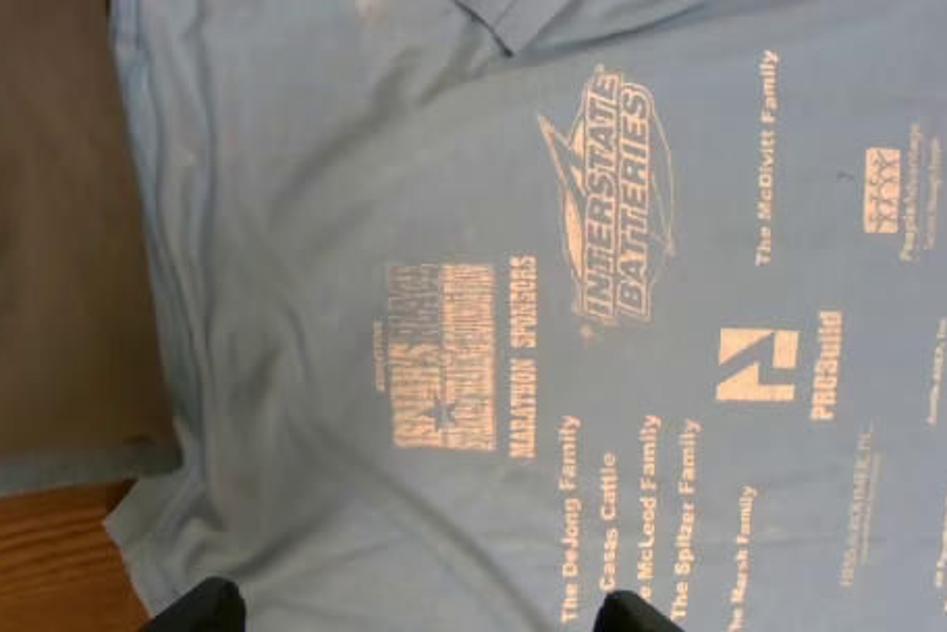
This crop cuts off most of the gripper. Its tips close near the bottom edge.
For alignment with the gray garment at (x=705, y=156), what lateral step should the arm take? A rough figure will do. Tell me briefly.
Maybe 0.13 m to the right.
If we only count the gripper's forward direction, how far is the gray garment at (x=705, y=156) from the fingertips? A rough figure will do. Answer in a sentence.
The gray garment at (x=705, y=156) is 0.26 m ahead.
